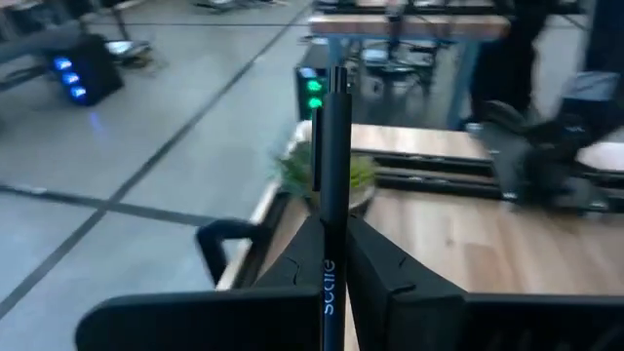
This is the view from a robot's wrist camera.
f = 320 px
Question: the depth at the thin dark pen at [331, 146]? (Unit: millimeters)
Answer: Close to 96 mm.

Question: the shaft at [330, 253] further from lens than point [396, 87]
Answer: nope

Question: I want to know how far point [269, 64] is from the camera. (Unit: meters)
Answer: That's 3.235 m.

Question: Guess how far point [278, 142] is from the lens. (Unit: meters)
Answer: Depth: 2.132 m.

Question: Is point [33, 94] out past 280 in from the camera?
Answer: nope

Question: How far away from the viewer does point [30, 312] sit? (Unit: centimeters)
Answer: Estimated at 126.0 cm.

